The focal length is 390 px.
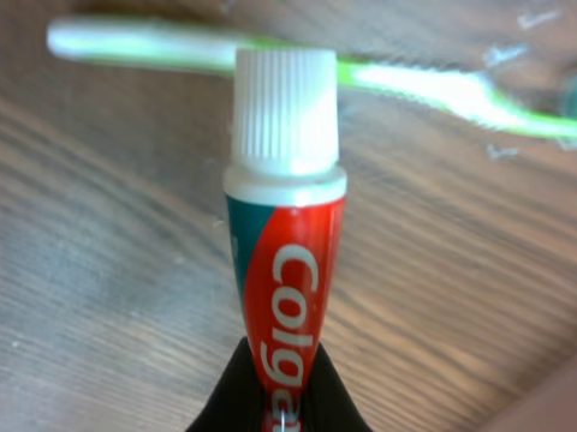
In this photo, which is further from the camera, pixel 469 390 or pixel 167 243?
pixel 469 390

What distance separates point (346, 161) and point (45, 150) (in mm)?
93

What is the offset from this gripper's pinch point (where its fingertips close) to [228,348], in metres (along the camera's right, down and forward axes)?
(-0.023, 0.020, 0.064)

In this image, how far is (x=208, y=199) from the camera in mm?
129

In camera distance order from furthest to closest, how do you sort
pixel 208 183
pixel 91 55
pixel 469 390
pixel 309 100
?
pixel 469 390, pixel 208 183, pixel 91 55, pixel 309 100

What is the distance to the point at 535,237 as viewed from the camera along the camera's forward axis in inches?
6.06

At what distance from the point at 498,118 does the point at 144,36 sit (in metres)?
0.11

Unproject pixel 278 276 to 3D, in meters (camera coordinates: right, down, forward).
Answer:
(-0.002, 0.010, 0.063)

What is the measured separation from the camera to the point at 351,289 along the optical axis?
0.15m

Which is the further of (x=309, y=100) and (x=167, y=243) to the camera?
(x=167, y=243)

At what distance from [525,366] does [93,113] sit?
0.21m

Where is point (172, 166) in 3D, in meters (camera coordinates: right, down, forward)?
(-0.037, -0.016, 0.123)

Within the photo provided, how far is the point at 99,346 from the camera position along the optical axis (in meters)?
0.15

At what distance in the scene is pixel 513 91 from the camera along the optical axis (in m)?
0.13

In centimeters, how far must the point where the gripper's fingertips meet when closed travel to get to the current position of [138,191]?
7.0

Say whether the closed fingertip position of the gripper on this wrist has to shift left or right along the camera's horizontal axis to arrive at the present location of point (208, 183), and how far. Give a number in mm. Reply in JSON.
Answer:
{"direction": "left", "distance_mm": 25}

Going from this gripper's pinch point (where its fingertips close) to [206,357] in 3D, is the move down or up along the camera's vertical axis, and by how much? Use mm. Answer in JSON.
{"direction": "down", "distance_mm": 24}

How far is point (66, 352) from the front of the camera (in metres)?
0.15

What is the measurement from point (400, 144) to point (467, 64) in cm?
3.1

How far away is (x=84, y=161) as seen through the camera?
11.9cm

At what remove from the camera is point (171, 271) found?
140 mm

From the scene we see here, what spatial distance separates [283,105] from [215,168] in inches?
2.56

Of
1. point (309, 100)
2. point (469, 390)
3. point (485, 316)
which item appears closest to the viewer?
point (309, 100)

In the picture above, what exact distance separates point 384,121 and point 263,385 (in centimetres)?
8.9

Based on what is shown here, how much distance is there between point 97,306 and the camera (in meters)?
0.14

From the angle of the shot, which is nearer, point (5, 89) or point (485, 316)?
point (5, 89)

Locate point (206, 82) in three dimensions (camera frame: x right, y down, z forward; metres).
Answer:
(-0.024, -0.039, 0.113)
